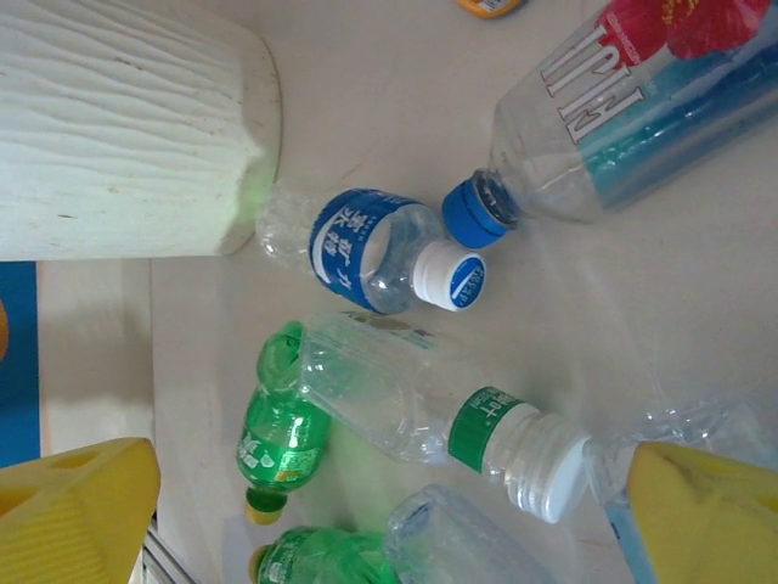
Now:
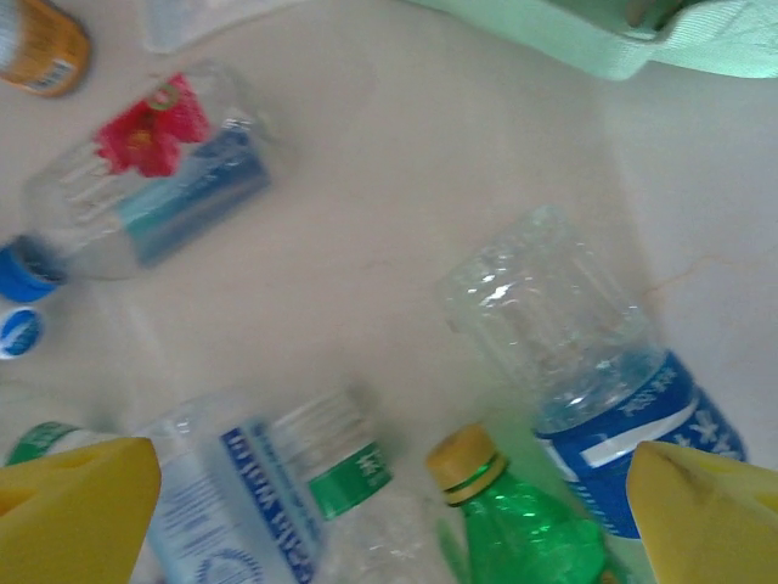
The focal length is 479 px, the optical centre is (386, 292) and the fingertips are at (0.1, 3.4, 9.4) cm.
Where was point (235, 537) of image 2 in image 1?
out of view
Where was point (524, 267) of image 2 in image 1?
out of view
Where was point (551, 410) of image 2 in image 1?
out of view
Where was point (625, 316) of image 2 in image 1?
out of view
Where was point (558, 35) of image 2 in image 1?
out of view
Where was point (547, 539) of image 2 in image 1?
out of view
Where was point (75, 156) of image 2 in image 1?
[571, 54]
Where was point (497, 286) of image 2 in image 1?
out of view
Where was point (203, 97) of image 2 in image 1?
out of view
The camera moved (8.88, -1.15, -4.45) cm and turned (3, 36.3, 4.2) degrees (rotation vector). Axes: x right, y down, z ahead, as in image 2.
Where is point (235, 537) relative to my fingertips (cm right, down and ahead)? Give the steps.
In image 1: out of view, so can't triangulate
Depth ~ 19.6 cm
Right of the camera = (x - centre x) * depth / focal length = (235 - 386) * 19.6 / 479 = -6.2 cm
Down from the camera = (y - centre y) * depth / focal length = (537 - 292) * 19.6 / 479 = 10.0 cm
From the fingertips = (right, down, depth) - fingertips = (-6.2, 10.0, 19.6) - (0.1, 3.4, 9.4) = (-6.3, 6.6, 10.2) cm
Would closing now pinch that exact spot? no
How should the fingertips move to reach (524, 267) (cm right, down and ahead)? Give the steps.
In image 1: out of view, so can't triangulate
Depth ~ 16.9 cm
Right of the camera = (x - centre x) * depth / focal length = (524 - 386) * 16.9 / 479 = 4.9 cm
Down from the camera = (y - centre y) * depth / focal length = (267 - 292) * 16.9 / 479 = -0.9 cm
From the fingertips = (right, down, depth) - fingertips = (4.9, -0.9, 16.9) - (0.1, 3.4, 9.4) = (4.8, -4.3, 7.5) cm
Would closing now pinch that exact spot? no
